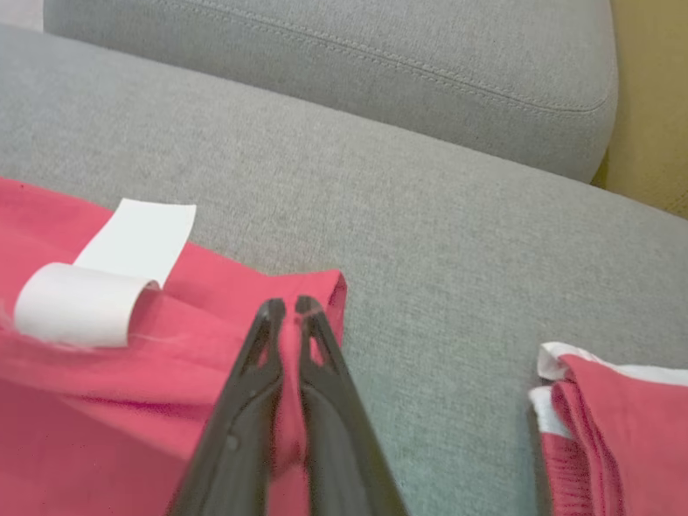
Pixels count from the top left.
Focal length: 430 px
depth from camera for the grey back cushion at column 336, row 33
(in cm) Leave out the unit.
35.8
depth from camera for the spot at pixel column 38, row 163
(in cm) Leave out the unit.
18.6
depth from camera for the spot at pixel column 550, row 142
(in cm) Leave out the unit.
38.7
depth from camera for the spot at pixel column 309, row 238
(in cm) Leave out the unit.
19.9
depth from camera for the spot at pixel column 470, row 9
(in cm) Leave out the unit.
38.1
depth from camera for the spot at pixel column 105, row 443
(in cm) Leave out the unit.
12.7
What's the depth of the spot at pixel column 483, row 426 in this frame (cm)? Leave out the unit.
17.0
